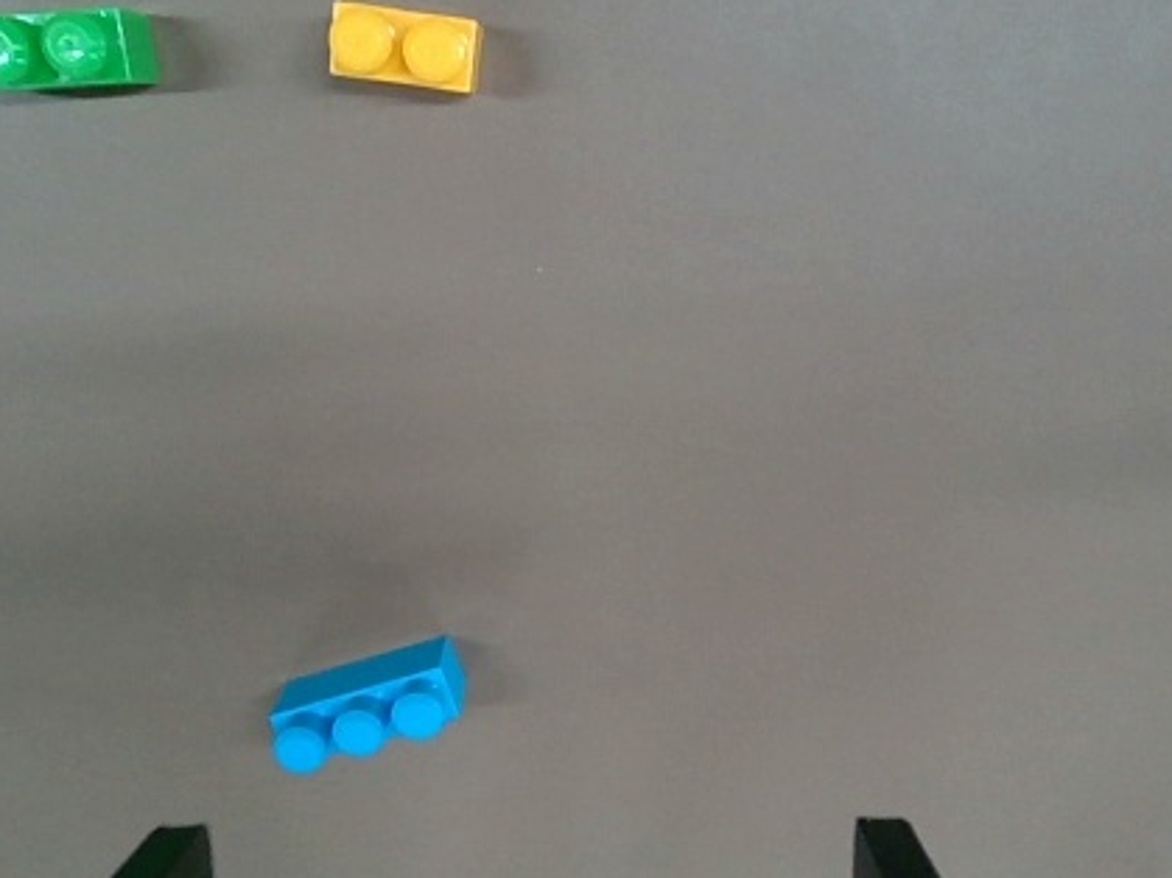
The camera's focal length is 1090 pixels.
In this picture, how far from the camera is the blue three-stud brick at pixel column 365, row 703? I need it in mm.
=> 555 mm
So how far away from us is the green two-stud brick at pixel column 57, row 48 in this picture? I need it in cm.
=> 45.2 cm
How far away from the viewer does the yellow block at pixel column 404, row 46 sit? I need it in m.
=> 0.465 m
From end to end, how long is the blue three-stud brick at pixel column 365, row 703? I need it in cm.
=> 10.1 cm
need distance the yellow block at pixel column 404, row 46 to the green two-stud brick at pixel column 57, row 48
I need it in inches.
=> 5.7 in
